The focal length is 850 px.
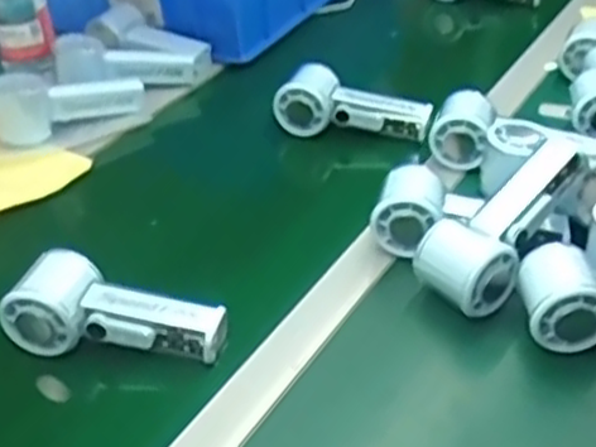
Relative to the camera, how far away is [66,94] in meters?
0.890

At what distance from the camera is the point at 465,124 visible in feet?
2.575

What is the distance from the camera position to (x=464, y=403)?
56.8 centimetres

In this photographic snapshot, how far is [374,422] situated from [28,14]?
65.0cm

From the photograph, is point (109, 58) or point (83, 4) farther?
point (83, 4)

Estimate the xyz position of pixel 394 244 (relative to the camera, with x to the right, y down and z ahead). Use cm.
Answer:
(7.8, 1.7, 68.3)

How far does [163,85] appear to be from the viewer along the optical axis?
99.3cm

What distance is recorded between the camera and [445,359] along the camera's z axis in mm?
613

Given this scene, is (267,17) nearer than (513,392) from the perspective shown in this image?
No

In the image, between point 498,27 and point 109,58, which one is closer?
point 109,58

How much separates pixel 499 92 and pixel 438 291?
29.16 inches

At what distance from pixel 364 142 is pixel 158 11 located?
1.102ft

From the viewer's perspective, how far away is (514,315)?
62.1cm

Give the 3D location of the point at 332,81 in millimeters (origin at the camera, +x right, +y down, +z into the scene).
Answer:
(36, -145, 866)

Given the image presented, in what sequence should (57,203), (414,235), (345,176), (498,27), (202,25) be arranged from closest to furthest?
(414,235), (57,203), (345,176), (202,25), (498,27)

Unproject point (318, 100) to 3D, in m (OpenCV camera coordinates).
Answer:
(0.021, -0.125, 0.862)

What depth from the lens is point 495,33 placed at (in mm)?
1222

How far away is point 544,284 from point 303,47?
645mm

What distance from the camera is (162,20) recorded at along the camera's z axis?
105.6cm

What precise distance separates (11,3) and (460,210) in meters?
0.563

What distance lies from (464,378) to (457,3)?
2.503ft

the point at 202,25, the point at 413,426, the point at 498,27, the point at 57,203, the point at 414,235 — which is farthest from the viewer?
the point at 498,27

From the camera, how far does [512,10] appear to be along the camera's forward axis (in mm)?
1204
